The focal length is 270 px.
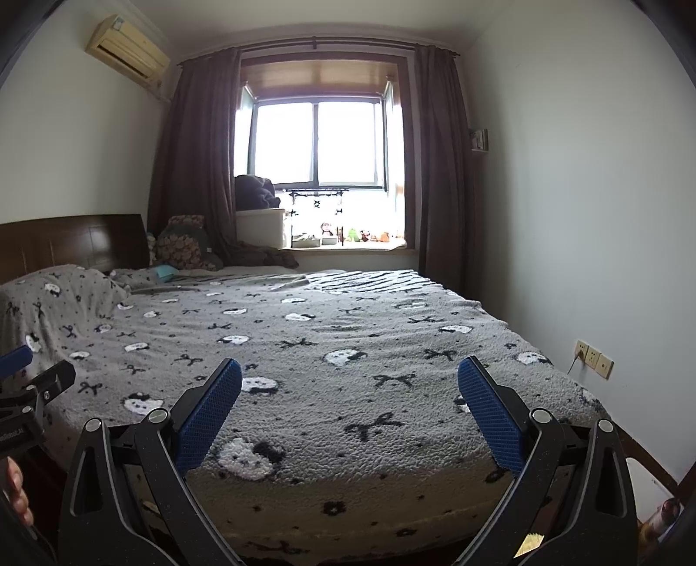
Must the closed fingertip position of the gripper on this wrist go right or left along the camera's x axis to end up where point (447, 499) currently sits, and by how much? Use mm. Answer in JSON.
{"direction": "right", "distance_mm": 128}

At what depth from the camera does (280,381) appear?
493 millimetres

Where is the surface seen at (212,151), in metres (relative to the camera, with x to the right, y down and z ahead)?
(-0.989, -0.986, 1.609)

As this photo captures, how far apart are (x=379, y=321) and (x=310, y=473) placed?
0.556 meters

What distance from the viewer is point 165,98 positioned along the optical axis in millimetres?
1452

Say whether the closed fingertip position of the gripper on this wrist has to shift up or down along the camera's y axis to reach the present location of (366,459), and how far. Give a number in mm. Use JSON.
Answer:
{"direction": "down", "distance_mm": 189}

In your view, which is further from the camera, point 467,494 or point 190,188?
point 190,188

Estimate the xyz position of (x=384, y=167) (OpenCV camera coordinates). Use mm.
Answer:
(376, -1208, 2537)

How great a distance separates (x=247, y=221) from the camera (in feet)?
6.206

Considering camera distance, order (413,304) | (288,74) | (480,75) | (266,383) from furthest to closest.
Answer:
1. (288,74)
2. (480,75)
3. (413,304)
4. (266,383)

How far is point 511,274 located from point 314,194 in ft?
5.795

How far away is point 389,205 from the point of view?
2.560m

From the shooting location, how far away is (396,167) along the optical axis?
222.3 cm

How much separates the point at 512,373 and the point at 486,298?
1.575m

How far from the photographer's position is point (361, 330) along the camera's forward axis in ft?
2.455

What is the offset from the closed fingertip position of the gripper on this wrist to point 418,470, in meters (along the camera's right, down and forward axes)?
(0.089, 0.198, 0.145)

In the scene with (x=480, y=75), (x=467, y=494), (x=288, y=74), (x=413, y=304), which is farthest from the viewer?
(x=288, y=74)

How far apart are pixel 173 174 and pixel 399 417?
218.0cm

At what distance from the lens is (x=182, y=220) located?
1726 mm

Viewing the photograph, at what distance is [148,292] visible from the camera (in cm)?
109.5

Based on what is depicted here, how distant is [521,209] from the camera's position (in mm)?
1376

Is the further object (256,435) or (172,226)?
(172,226)

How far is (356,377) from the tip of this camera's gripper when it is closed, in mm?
398

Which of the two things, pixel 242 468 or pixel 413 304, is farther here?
pixel 413 304

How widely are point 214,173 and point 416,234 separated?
158.6cm

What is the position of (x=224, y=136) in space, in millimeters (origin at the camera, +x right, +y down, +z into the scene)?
(-912, -1112, 1610)

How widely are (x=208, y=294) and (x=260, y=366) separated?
0.733 m
